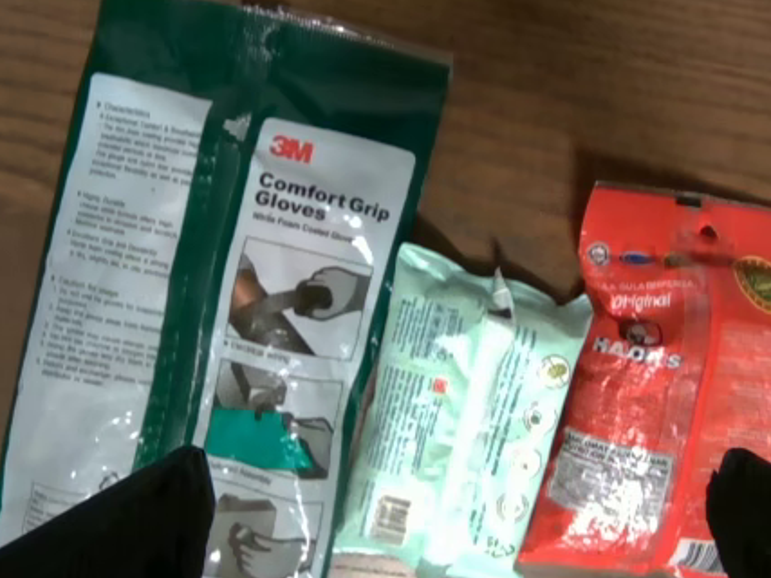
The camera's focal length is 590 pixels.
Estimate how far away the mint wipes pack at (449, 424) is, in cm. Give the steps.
Actual size ≈ 7.2 cm
Opposite edges: (371, 404), (549, 451)
Size in the image = √((549 - 371)² + (451 - 404)²) = 184 px
Distance = focal length · actual size / size in the image = 590 · 7.2 / 184 = 23.1 cm
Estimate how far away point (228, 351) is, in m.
0.222
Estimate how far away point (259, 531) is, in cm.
22.6
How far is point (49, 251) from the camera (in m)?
0.224
